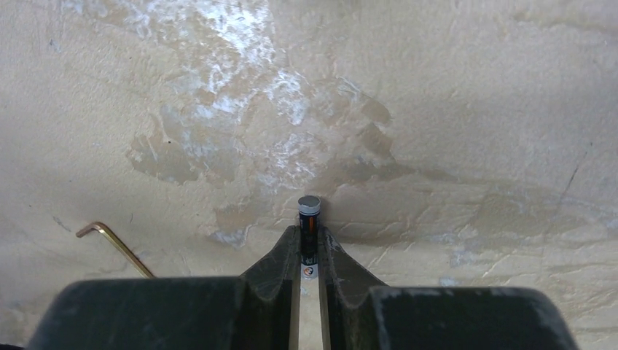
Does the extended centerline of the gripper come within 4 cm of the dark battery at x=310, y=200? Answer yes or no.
yes
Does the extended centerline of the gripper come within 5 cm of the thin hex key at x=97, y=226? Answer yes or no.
no
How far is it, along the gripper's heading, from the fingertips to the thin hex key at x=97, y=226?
2.2 cm
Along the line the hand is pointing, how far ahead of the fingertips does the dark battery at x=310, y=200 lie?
0.6 cm
